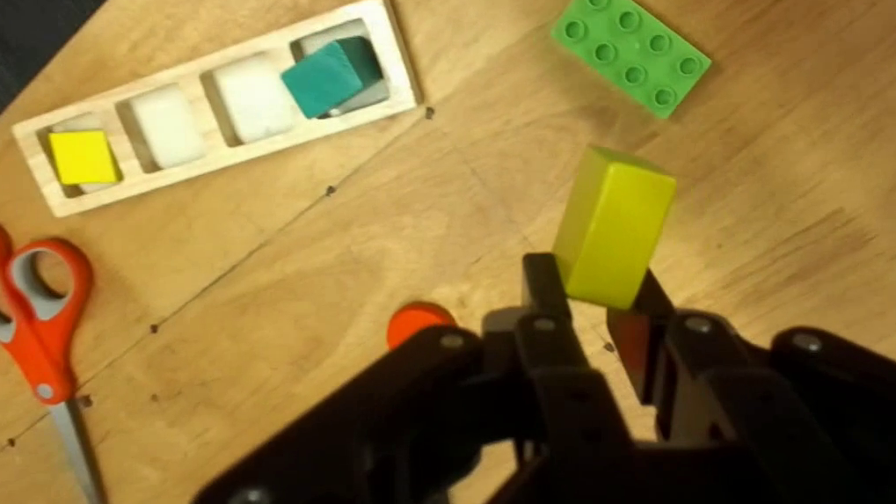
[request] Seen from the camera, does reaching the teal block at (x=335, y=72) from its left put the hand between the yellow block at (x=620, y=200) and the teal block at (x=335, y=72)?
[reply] No.
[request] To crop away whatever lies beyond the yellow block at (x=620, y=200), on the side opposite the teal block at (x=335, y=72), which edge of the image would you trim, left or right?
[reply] Right.
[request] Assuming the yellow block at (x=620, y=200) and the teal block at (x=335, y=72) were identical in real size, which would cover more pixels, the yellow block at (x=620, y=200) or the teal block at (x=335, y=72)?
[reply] The yellow block.
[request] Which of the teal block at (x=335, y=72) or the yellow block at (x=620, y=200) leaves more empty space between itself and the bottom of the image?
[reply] The teal block.
